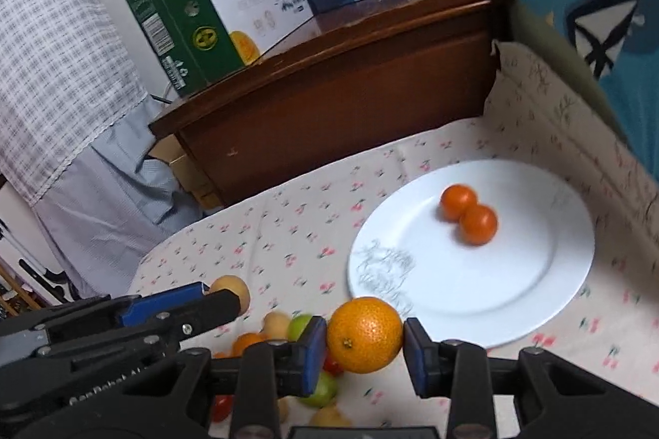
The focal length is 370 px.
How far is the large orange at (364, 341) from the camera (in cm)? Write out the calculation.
Actual size ~ 3.0 cm
Opposite edges: (364, 297), (364, 373)
Apparent size = 373 - 297 = 76 px
Depth = focal length * actual size / apparent size = 370 * 3.0 / 76 = 14.6 cm
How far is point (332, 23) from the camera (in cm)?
41.5
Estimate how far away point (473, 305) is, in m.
0.26
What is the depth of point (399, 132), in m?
0.47
